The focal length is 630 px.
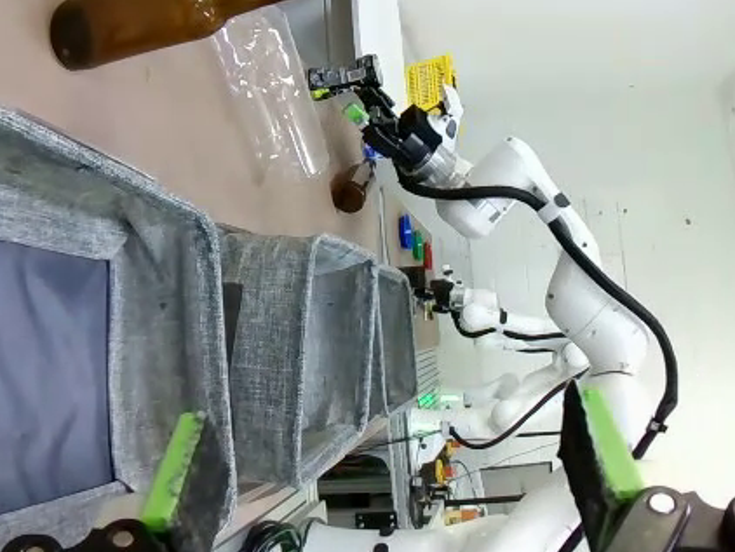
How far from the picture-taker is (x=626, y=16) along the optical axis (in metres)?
2.493

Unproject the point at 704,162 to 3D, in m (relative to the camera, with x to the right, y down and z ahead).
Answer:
(1.965, -0.640, 3.281)

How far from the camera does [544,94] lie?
11.364ft

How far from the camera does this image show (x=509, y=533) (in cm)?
93.1

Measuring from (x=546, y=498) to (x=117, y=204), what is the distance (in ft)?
2.700

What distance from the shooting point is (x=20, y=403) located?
0.321 meters

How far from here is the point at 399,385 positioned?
1.114m

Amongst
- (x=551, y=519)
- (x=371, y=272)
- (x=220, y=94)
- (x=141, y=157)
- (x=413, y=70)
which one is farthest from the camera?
(x=413, y=70)

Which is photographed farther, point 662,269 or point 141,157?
point 662,269

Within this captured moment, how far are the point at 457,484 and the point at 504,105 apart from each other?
87.58 inches

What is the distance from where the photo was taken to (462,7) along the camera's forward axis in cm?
253.1

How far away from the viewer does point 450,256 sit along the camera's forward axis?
12.297 feet

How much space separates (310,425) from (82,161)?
18.92 inches

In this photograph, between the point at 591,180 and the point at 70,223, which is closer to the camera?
the point at 70,223

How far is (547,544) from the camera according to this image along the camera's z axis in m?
0.903

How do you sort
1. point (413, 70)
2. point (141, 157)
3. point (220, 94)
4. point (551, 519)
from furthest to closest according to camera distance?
1. point (413, 70)
2. point (551, 519)
3. point (220, 94)
4. point (141, 157)

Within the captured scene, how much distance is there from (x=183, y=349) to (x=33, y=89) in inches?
8.11

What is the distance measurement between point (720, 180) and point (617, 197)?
0.641m

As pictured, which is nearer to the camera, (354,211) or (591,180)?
(354,211)

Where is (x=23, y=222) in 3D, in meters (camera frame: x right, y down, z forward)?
(-0.202, -0.030, 0.333)

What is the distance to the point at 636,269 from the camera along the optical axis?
344.3 cm

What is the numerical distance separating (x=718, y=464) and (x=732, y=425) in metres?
0.246

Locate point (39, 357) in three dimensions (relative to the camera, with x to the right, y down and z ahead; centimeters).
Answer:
(-19.6, 5.1, 34.2)
